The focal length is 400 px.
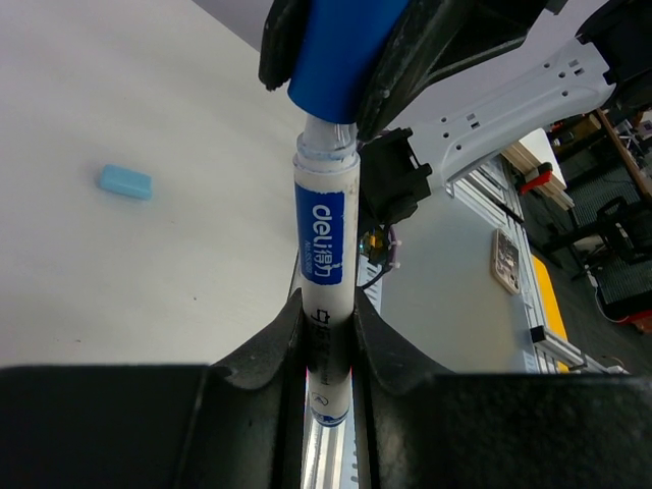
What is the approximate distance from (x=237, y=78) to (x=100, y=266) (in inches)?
13.33

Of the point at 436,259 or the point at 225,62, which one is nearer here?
the point at 225,62

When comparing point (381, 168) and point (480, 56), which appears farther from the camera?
point (381, 168)

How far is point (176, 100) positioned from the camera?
458mm

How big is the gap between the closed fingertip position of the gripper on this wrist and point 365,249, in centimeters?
40.5

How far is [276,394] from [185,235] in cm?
35.1

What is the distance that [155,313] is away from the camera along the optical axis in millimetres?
335

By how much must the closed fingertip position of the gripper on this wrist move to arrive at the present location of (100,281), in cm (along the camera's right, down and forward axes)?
(-18.4, 1.0, 16.9)

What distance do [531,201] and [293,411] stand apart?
4285mm

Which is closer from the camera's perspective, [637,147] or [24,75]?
[24,75]

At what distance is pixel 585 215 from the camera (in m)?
4.01

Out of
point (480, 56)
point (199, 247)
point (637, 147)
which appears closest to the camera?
point (480, 56)

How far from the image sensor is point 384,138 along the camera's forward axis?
0.43m

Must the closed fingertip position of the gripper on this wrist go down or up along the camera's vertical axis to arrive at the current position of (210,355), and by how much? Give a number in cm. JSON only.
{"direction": "down", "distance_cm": 7.7}

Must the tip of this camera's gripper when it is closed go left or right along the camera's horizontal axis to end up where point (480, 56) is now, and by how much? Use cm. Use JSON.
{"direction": "right", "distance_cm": 4.2}

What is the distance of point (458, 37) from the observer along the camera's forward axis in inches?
4.06

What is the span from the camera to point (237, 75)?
21.65 inches

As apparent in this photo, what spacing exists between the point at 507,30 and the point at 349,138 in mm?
65

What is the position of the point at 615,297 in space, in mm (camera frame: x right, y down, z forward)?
(2658, 487, 3691)

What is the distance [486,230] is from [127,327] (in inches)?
27.97

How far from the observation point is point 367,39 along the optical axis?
0.07 meters

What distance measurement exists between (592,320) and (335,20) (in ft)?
13.48

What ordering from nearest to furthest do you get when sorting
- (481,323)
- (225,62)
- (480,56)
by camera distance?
(480,56) < (225,62) < (481,323)

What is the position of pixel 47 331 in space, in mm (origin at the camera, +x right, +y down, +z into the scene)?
(-203, 61, 281)

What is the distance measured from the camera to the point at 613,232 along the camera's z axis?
340.3 centimetres

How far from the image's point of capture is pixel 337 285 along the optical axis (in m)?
0.11

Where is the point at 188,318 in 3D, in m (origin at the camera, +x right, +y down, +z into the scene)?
(-0.126, 0.064, 0.352)
